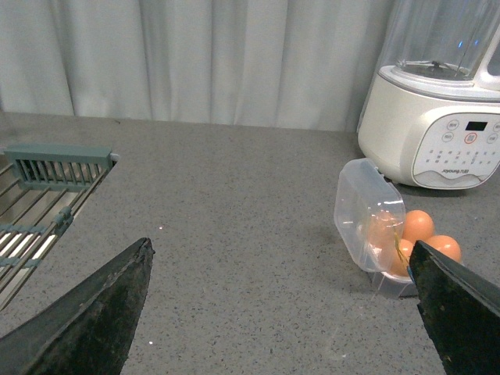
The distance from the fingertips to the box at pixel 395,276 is 28.4cm.
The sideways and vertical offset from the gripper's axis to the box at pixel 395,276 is 14.7cm to the right and 17.9cm down.
